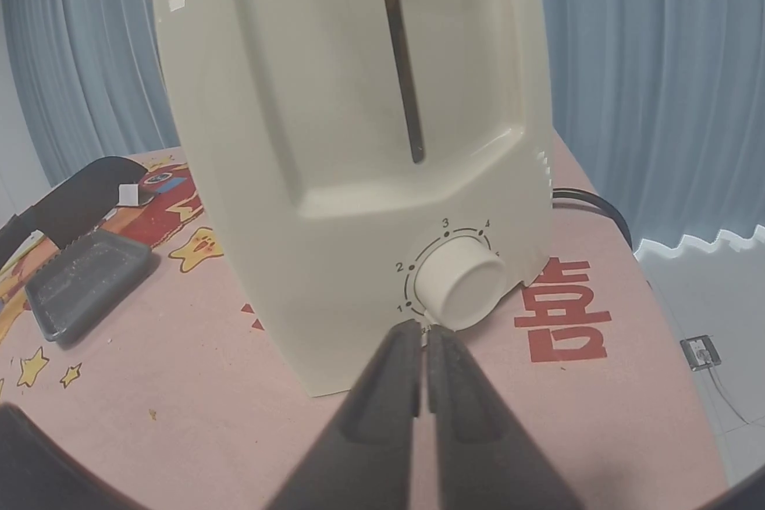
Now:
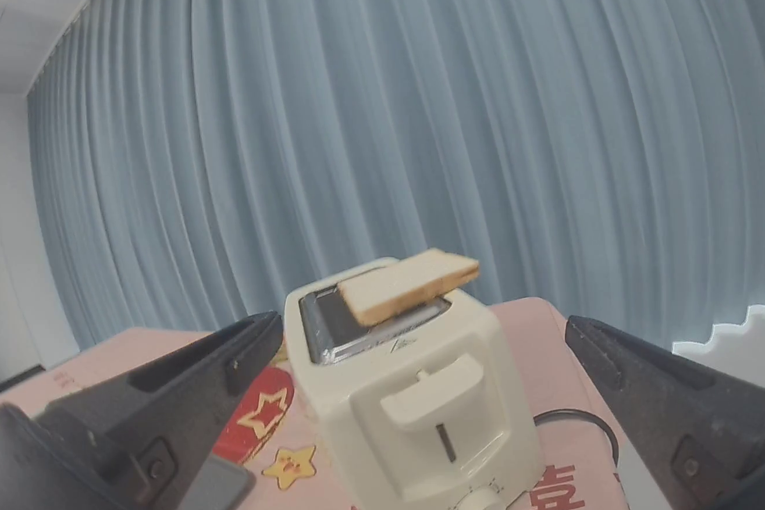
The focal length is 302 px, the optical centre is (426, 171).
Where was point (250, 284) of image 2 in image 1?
hidden
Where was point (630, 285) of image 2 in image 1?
[615, 165]
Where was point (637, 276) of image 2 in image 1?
[625, 157]
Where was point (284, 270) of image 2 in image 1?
hidden
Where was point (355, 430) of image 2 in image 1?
out of view
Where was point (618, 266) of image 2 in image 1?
[608, 141]
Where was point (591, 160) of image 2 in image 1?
[604, 20]
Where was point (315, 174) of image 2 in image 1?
out of view
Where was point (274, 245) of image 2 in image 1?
hidden
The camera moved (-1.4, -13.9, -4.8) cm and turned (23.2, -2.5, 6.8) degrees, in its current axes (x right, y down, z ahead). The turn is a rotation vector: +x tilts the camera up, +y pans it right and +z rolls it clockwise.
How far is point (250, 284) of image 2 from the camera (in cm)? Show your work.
In image 1: hidden, so can't triangulate
Depth by eye ≈ 108.7 cm
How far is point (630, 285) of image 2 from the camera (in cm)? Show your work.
In image 1: (615, 165)
Lens distortion: too large to triangulate
Depth by eye ≈ 91.2 cm
